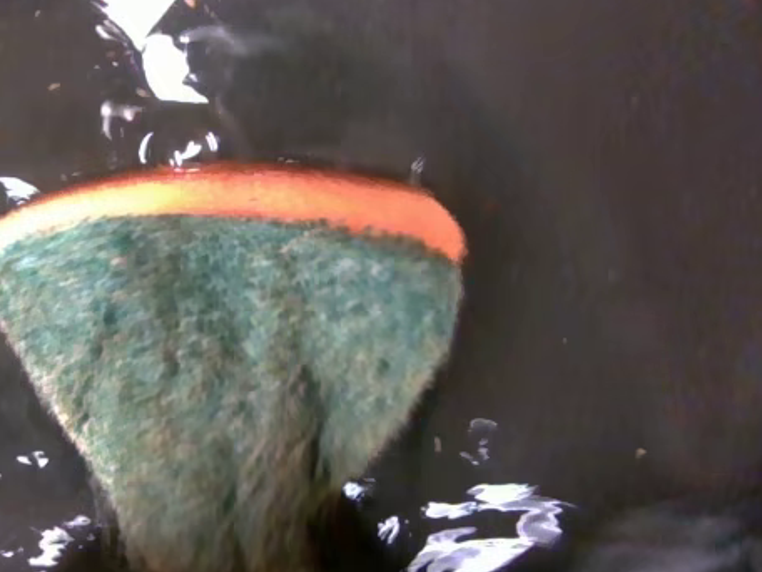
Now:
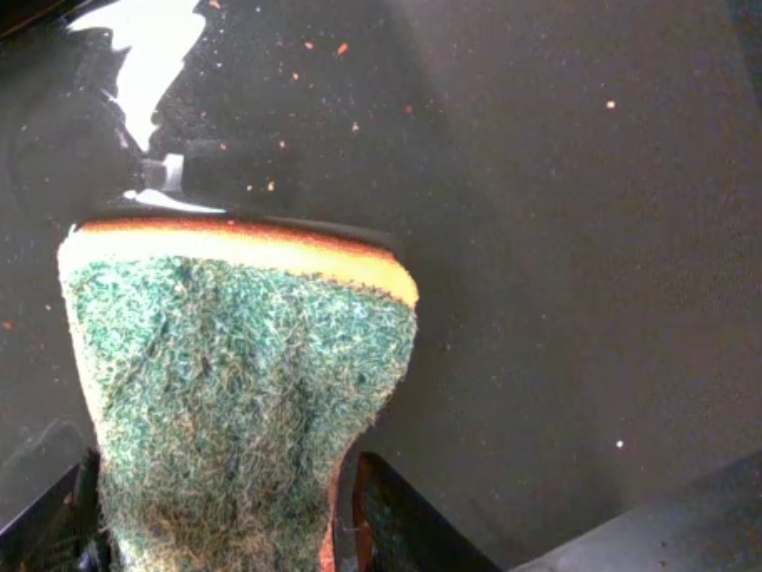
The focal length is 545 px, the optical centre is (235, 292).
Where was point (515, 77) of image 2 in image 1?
out of view
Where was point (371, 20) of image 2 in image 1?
out of view
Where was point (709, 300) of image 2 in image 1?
out of view
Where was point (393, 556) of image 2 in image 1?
on the gripper
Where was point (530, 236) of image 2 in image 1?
[590, 169]
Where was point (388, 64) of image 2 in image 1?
out of view
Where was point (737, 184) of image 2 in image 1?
out of view
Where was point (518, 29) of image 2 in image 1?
out of view
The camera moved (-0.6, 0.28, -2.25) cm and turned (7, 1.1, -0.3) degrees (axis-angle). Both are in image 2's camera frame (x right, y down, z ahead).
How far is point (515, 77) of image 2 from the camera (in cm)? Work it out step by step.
In image 1: out of view, so can't triangulate
Depth ~ 10.3 cm
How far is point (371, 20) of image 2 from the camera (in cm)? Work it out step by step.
In image 1: out of view, so can't triangulate
Depth ~ 10.1 cm
